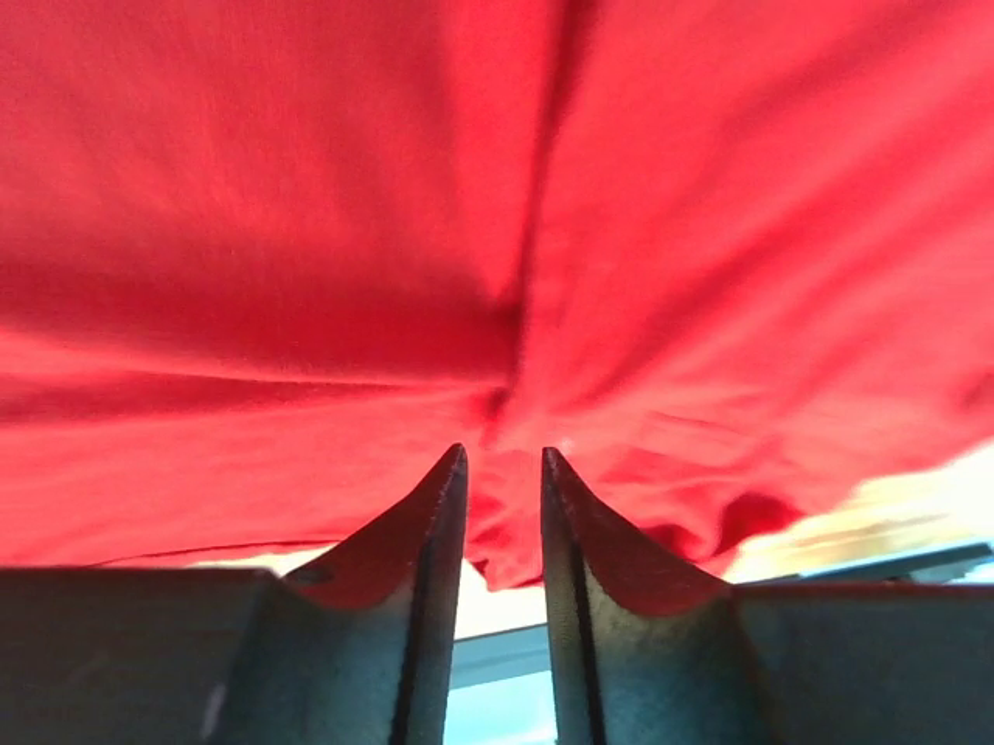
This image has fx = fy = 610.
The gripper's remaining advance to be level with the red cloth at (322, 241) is 2.6 centimetres.
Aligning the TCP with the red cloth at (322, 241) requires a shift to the left.
